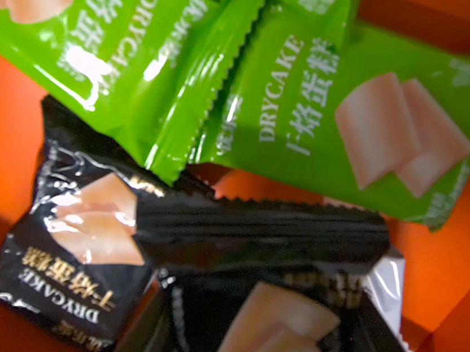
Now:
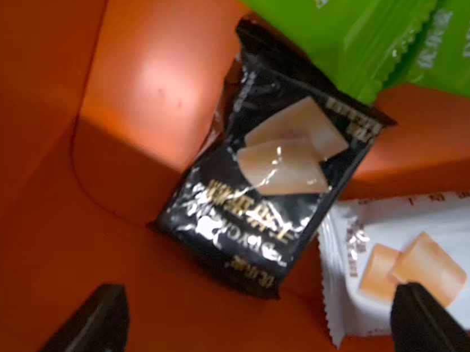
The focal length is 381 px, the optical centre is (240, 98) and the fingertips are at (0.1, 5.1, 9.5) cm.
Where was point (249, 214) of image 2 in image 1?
[71, 281]
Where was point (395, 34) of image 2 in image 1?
[186, 118]
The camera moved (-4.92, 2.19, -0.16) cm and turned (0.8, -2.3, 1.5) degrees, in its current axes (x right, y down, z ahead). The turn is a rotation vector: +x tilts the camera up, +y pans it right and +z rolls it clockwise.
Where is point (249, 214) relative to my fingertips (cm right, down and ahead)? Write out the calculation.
In image 1: (71, 281)
Lens distortion: small
With the camera's turn undone = (71, 281) rotated by (-0.8, 2.3, -1.5) degrees = (93, 289)
Disparity in x = 93 - 249 = -156 px
Pixels from centre = 93 - 240 = -147 px
Depth = (focal length * move right - pixels from centre * move ahead) / disparity = (381 * (-4.92) - (-147) * (-0.16)) / (-156) = (-1874.52 - 23.52) / (-156) = -1898.04 / (-156) = 12.2 cm
Right of the camera: about 0.3 cm
Down from the camera: about 3.4 cm
Offset = (right, down, depth) - fingertips = (0.3, 3.4, 12.2) - (0.1, 5.1, 9.5) = (0.2, -1.7, 2.7) cm
If I closed now, would that point be between the fingertips? no
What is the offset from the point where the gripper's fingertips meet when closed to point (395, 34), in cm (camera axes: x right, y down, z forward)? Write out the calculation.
In image 1: (186, 118)
Lens distortion: small
With the camera's turn undone = (186, 118) rotated by (-0.8, 2.3, -1.5) degrees = (202, 124)
Disparity in x = 202 - 395 = -193 px
Pixels from centre = 202 - 240 = -38 px
Depth = (focal length * move right - pixels from centre * move ahead) / disparity = (381 * (-4.92) - (-38) * (-0.16)) / (-193) = (-1874.52 - 6.08) / (-193) = -1880.6 / (-193) = 9.7 cm
Right of the camera = (x - centre x) * depth / focal length = (395 - 240) * 9.7 / 381 = 3.9 cm
Down from the camera = (y - centre y) * depth / focal length = (34 - 98) * 9.7 / 381 = -1.6 cm
Offset = (right, down, depth) - fingertips = (3.9, -1.6, 9.7) - (0.1, 5.1, 9.5) = (3.8, -6.7, 0.2) cm
If I closed now, would that point be between the fingertips? no
